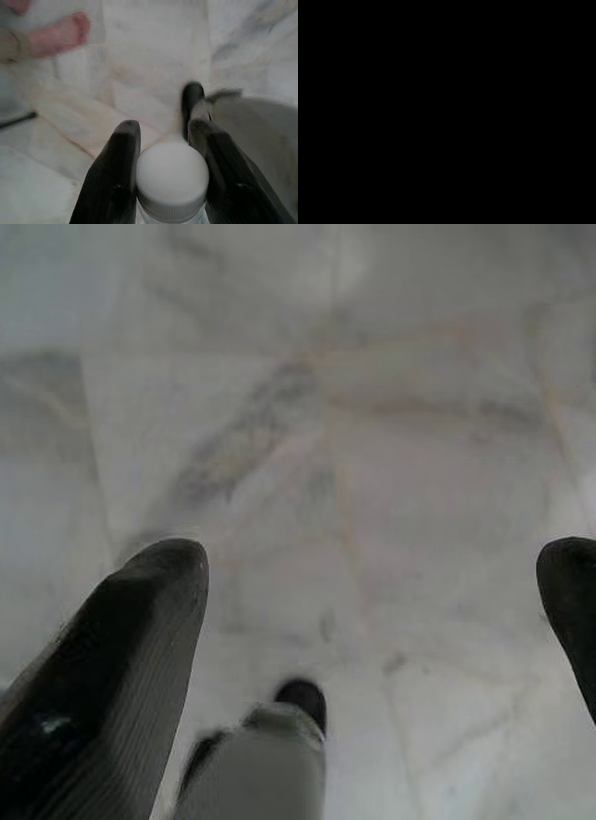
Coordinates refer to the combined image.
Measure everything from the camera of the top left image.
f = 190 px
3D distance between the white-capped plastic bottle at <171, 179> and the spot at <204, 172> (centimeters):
1.3
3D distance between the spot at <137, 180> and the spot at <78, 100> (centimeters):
65.7
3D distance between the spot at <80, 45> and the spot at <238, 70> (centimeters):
52.3
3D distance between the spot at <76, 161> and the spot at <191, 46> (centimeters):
58.1
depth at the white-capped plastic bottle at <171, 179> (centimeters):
6.8
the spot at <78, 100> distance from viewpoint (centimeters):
67.2
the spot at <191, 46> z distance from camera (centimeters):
59.0
